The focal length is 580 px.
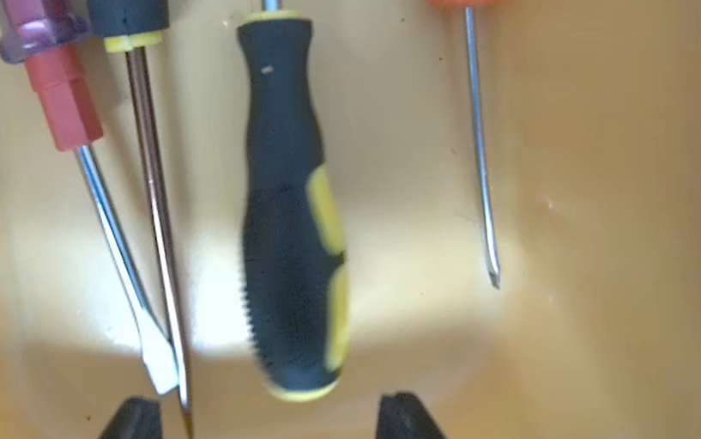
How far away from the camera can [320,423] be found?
0.169 metres

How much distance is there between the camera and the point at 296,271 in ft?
0.428

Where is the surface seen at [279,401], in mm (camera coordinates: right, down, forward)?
(-21, 44, 166)

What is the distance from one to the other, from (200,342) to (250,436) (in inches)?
1.08

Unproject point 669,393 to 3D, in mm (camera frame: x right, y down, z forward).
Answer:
(61, 30, 131)

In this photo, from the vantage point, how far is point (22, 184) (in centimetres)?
13.5

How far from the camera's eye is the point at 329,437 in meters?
0.169

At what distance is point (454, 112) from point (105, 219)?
0.311 ft

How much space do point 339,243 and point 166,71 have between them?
5.8 centimetres

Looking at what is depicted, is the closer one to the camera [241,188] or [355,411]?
[241,188]

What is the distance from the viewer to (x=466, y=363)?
17.6 centimetres

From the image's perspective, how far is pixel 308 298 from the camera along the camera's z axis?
132mm

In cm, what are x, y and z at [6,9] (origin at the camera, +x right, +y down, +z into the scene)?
(-7.6, -4.2, 11.3)

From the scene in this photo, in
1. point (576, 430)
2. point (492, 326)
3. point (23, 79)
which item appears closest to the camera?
point (23, 79)

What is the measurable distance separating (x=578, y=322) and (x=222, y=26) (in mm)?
110

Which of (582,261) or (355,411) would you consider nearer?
(582,261)

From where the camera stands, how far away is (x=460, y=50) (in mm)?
154

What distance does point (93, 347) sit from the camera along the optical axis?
0.150 metres

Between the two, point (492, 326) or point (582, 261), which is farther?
point (492, 326)

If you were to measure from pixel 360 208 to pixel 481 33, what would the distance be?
5.4 cm

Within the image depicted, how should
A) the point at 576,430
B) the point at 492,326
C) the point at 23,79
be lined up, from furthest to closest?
the point at 492,326
the point at 576,430
the point at 23,79

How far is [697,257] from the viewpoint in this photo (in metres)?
0.118

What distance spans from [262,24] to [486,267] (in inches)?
3.57
